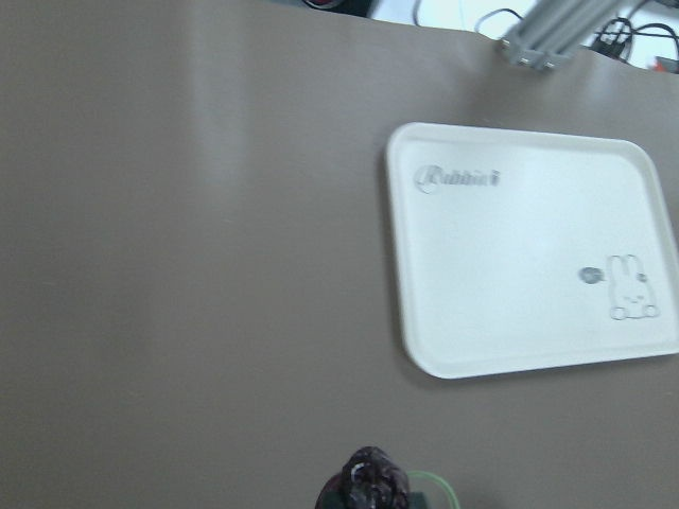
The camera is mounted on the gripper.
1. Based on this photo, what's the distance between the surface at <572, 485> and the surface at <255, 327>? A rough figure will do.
283 mm
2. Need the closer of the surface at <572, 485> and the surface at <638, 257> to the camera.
The surface at <572, 485>
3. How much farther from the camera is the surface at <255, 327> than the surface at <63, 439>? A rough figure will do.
55 mm
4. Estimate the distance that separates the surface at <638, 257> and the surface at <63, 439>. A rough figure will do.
510 mm
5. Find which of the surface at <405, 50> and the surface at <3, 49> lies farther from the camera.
The surface at <405, 50>
